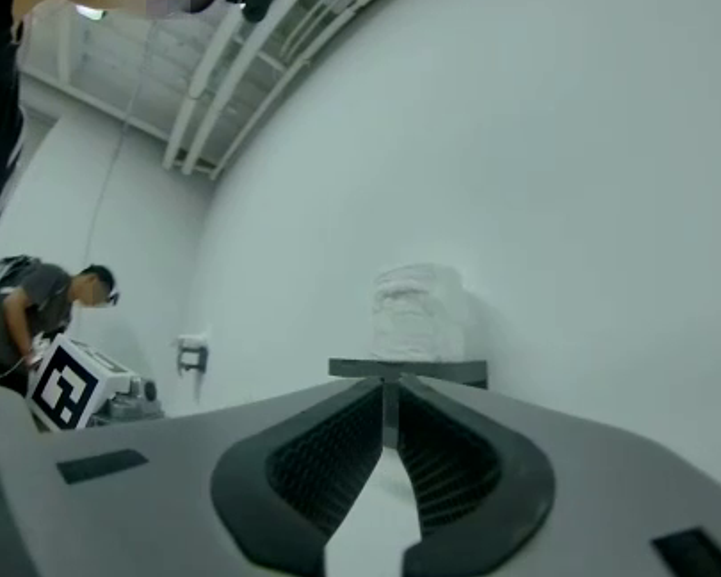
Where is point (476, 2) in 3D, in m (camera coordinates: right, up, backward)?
(0.281, 0.707, -0.407)

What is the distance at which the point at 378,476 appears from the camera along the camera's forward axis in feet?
1.164

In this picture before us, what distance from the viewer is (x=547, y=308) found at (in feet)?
0.818

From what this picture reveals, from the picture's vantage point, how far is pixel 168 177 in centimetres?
201.8

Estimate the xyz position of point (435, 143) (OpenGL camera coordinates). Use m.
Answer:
(0.131, 0.254, -0.417)

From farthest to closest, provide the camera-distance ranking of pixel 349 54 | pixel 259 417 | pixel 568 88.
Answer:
pixel 349 54
pixel 568 88
pixel 259 417

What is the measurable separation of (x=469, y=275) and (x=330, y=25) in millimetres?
1376

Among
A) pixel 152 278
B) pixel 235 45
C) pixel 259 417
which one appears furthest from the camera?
pixel 152 278

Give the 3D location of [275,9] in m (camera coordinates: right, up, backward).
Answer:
(-0.449, 1.288, -0.848)

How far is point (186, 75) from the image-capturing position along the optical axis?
1.491 metres

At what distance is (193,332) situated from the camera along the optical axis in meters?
1.442

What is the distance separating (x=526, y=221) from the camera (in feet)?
0.924

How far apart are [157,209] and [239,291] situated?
1720 millimetres

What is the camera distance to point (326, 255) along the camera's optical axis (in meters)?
0.577

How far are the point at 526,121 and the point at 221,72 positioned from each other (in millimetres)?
1902

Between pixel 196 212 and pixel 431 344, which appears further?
pixel 196 212

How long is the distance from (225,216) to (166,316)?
975mm

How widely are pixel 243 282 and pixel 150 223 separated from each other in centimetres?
166.1

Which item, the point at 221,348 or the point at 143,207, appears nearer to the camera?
the point at 221,348

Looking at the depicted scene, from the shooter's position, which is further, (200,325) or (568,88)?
(200,325)

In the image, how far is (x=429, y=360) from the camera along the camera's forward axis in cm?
24.8

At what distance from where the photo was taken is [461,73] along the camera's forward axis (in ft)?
1.320

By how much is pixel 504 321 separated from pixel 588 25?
0.500m
